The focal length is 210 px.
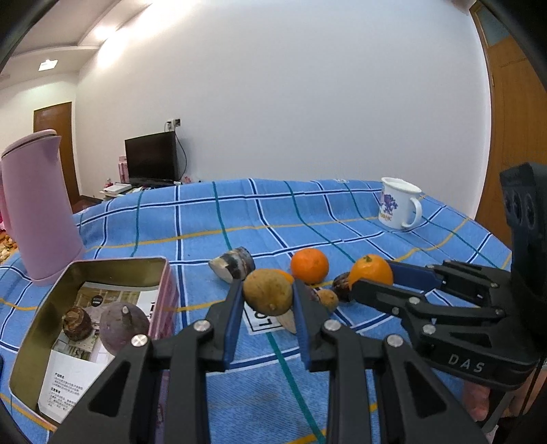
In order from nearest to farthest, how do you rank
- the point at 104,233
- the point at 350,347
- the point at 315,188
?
the point at 350,347, the point at 104,233, the point at 315,188

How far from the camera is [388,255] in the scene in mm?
303

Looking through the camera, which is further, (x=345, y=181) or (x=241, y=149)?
(x=241, y=149)

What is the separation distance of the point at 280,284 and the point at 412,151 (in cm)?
142.1

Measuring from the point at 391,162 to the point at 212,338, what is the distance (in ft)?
4.683

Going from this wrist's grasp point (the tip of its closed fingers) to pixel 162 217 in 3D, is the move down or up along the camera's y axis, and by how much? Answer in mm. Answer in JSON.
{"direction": "up", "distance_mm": 65}

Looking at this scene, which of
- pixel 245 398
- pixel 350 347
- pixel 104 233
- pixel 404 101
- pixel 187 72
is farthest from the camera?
pixel 187 72

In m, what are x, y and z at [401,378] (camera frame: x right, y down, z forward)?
(0.043, 0.047, 0.045)

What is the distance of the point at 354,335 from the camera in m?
0.070

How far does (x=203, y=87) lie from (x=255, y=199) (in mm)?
1529

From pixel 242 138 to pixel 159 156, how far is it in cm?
79.1

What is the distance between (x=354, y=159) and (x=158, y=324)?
1.375 m

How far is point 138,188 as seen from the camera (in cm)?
176.1

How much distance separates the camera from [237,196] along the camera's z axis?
40.4cm

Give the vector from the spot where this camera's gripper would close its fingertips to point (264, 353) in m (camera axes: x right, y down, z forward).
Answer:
(-0.003, 0.069, 0.031)

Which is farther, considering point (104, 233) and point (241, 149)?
point (241, 149)

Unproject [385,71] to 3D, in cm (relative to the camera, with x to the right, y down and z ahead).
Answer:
(75.1, -103.6, 87.0)

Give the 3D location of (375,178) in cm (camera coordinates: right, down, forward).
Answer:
(71.1, -36.5, 121.3)

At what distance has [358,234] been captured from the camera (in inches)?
14.31

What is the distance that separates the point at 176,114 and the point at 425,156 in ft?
6.489

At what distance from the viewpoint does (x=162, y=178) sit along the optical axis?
66.38 inches

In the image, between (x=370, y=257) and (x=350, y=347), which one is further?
(x=370, y=257)

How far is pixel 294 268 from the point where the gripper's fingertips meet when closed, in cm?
11.9

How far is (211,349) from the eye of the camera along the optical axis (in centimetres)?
6.9

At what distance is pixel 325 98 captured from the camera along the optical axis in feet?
3.647

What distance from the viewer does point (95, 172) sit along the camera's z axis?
2.348 metres

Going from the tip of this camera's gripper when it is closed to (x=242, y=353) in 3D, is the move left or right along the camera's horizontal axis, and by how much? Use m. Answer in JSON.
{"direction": "left", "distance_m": 0.022}
